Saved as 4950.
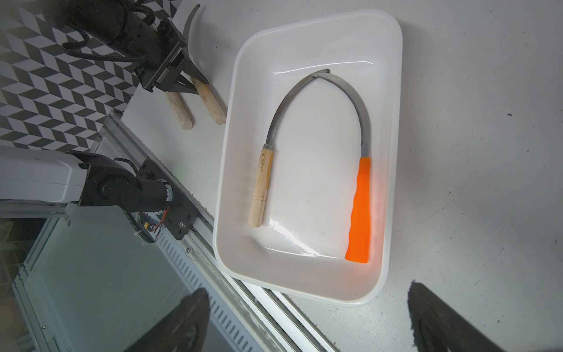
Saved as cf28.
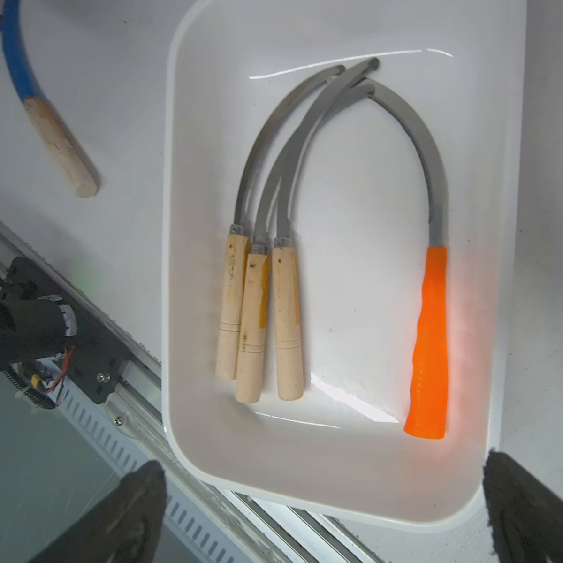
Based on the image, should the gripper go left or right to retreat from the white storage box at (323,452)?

Left.

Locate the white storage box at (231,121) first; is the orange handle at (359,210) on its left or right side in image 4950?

Right.

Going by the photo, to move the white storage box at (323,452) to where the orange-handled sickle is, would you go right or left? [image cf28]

Right.

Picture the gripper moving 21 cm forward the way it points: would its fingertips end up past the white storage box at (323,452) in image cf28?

Yep.

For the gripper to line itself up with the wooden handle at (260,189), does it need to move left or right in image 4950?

Left.

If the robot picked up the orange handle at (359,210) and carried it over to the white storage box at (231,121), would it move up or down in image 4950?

Up.

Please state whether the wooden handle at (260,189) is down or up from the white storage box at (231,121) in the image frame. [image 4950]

Down.

